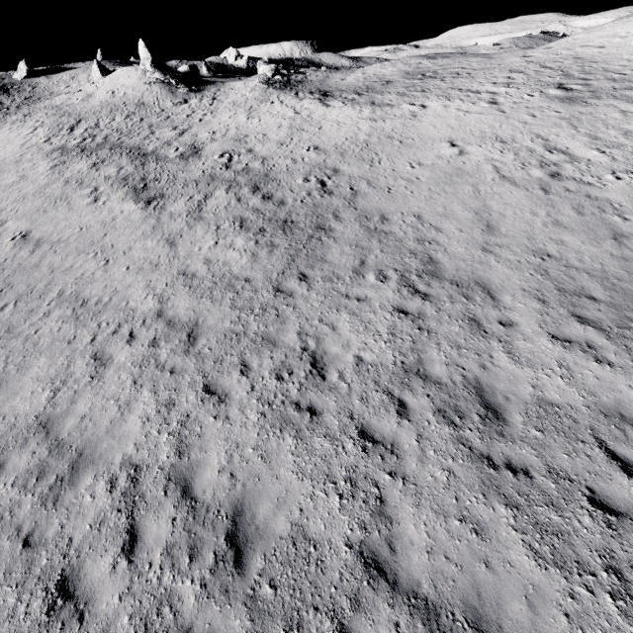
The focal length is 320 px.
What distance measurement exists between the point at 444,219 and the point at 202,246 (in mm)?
10129

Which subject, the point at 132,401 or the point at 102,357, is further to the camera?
the point at 102,357

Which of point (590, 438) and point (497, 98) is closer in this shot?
point (590, 438)

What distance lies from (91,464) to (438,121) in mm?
25196

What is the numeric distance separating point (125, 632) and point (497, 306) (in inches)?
421

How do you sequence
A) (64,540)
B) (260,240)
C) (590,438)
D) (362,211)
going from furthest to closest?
(362,211), (260,240), (590,438), (64,540)

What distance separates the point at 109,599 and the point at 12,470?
13.3 feet

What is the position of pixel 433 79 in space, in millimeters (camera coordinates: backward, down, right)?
(-28625, -21424, 10600)

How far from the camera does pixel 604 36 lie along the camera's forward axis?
2694 cm

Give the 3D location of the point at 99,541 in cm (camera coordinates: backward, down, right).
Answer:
(-579, 411, -397)

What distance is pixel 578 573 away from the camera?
4820 millimetres

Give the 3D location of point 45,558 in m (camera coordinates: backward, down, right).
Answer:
(-5.66, 4.33, -4.86)

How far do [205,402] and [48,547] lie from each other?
11.9 feet

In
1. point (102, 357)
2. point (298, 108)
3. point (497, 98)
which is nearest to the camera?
point (102, 357)

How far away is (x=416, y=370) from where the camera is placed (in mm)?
7973

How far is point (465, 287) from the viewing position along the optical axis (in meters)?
10.0

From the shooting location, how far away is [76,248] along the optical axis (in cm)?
1432

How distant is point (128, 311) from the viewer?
10867 millimetres

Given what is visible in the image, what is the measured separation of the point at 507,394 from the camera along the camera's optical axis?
23.8ft

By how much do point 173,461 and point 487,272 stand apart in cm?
1052

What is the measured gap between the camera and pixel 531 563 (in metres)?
4.96

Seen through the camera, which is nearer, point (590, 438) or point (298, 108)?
point (590, 438)

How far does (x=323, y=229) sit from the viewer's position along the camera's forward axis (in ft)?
43.6
